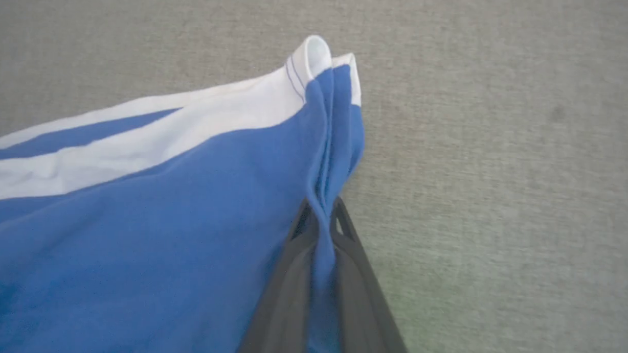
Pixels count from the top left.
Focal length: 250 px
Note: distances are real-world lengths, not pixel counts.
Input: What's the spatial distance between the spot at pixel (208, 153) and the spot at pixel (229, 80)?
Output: 4.0 cm
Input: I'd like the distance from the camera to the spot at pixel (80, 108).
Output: 13.8 cm
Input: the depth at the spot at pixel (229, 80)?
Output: 13.1 cm
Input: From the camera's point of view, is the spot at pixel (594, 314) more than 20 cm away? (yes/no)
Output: no
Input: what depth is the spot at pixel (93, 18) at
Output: 15.1 cm
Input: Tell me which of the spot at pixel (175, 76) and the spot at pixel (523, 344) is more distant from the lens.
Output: the spot at pixel (175, 76)
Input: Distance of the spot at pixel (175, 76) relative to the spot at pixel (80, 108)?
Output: 6.0 cm
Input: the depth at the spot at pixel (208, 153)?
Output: 12.3 cm
